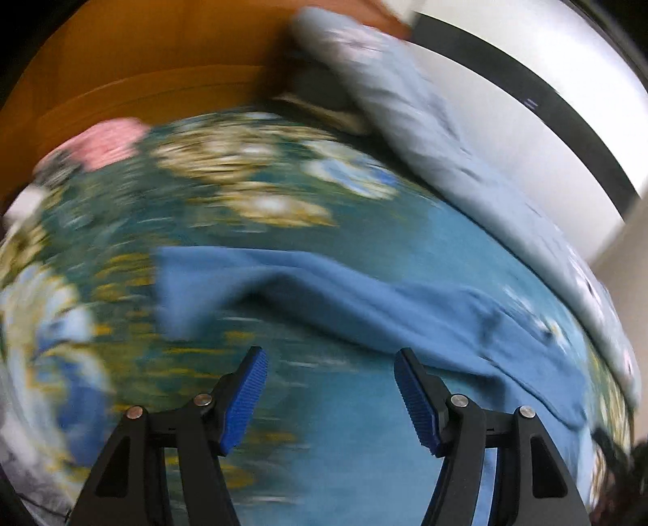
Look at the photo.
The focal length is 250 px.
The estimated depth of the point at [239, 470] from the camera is 109 mm.
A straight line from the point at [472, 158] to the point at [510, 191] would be 154 mm long.
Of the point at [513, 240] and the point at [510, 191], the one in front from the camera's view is the point at [513, 240].
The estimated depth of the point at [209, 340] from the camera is 153 mm.
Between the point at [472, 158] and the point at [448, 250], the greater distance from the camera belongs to the point at [472, 158].
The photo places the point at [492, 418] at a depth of 65 mm.
